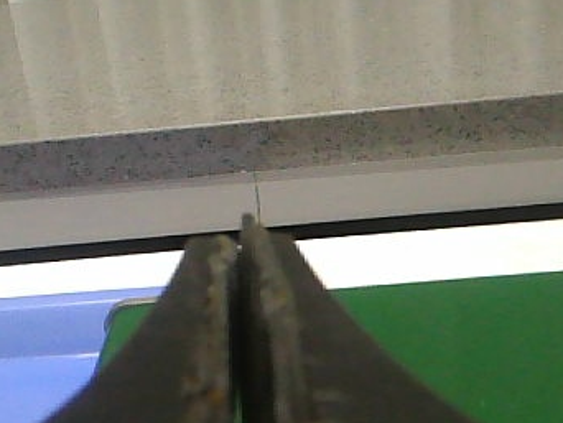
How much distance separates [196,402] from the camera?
74 millimetres

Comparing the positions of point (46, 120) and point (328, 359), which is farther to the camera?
point (46, 120)

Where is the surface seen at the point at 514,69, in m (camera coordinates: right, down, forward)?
(0.171, -0.104, 0.598)

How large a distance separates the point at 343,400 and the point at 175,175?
510 millimetres

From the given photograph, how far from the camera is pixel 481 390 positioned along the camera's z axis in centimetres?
33.4

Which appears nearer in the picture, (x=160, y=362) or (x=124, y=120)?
(x=160, y=362)

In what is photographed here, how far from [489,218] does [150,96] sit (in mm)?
272

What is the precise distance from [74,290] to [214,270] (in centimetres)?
48.0

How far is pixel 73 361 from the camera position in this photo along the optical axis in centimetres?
48.2

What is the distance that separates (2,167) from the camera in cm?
57.0

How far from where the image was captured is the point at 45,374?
47.3cm

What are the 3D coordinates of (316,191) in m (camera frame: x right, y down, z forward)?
(0.025, -0.014, 0.587)

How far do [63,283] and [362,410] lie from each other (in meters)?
0.525

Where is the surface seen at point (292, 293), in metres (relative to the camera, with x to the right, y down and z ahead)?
(0.001, 0.009, 0.097)

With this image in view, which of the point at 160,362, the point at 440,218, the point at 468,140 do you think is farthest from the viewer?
the point at 440,218

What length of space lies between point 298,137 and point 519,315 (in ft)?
0.757

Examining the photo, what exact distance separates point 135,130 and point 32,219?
0.354 ft

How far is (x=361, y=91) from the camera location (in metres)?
0.591

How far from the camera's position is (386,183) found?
1.918 ft

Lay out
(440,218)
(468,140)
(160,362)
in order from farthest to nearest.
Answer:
(440,218) → (468,140) → (160,362)

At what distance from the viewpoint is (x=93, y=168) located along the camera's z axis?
57.2 centimetres

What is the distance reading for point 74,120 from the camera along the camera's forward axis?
0.593 m

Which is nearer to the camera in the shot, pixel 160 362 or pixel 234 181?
pixel 160 362
